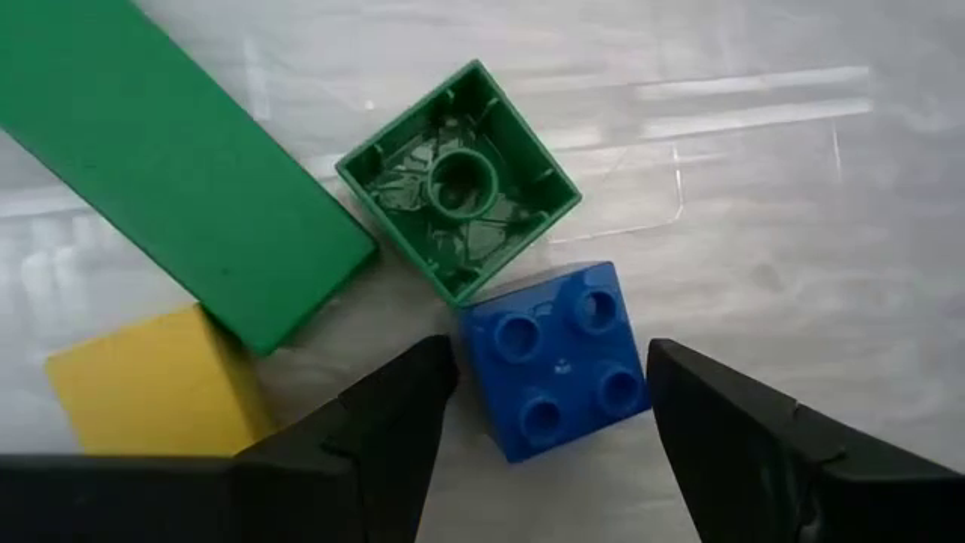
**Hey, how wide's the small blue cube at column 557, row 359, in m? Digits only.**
0.032

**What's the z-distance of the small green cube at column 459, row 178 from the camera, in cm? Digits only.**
9.6

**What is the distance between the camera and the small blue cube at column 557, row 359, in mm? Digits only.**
93

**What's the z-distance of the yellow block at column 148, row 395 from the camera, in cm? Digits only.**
8.3

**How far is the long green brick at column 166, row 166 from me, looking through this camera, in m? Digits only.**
0.081

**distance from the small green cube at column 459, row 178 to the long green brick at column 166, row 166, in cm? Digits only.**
5.0

